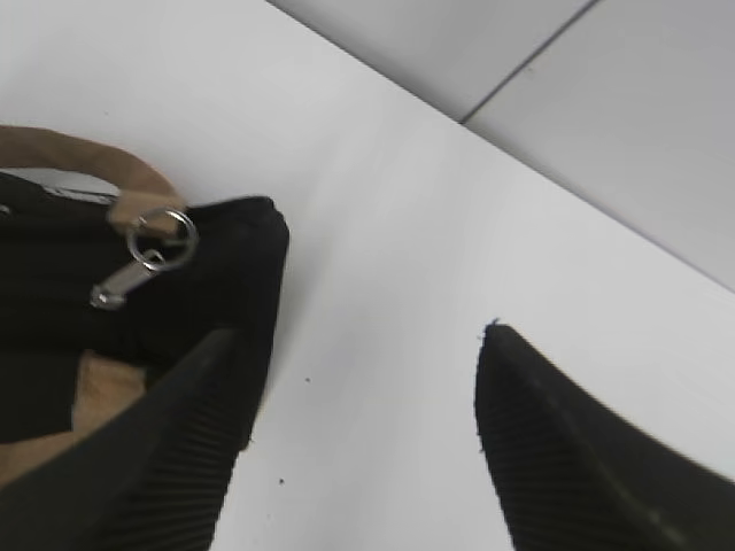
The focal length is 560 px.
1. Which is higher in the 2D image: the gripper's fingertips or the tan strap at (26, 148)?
the tan strap at (26, 148)
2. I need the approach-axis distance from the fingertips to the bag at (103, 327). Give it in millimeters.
around 194 millimeters
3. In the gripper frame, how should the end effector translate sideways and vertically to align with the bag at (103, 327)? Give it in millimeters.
left by 152 millimeters, then down by 106 millimeters
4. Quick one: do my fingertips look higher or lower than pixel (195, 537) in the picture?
higher
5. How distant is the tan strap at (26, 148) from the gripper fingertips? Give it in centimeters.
around 32.7 centimeters
